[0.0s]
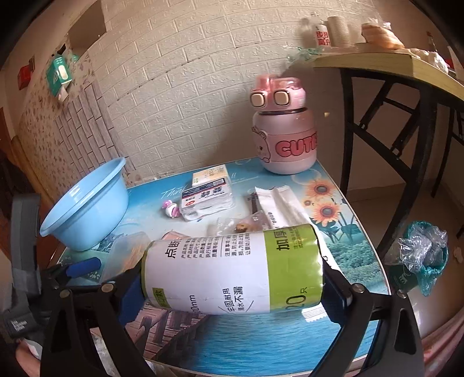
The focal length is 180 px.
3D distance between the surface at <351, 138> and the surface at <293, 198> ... 21.4 inches.
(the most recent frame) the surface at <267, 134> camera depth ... 9.6 inches.
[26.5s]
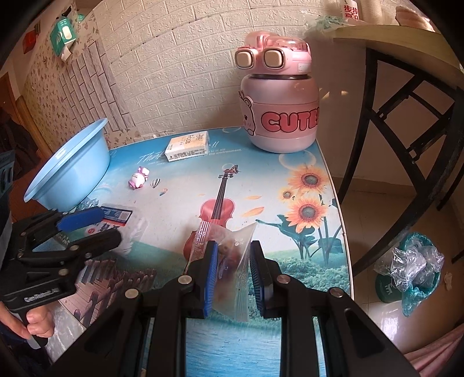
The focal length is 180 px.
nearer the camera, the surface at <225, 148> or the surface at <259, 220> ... The surface at <259, 220>.
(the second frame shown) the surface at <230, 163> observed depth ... 9.1 inches.
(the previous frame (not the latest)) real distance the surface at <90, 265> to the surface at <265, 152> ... 12.5 inches.
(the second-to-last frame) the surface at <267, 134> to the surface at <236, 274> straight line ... 8.6 inches.
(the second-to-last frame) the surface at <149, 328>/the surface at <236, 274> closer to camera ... The surface at <236, 274>.
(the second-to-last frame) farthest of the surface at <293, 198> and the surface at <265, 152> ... The surface at <265, 152>.
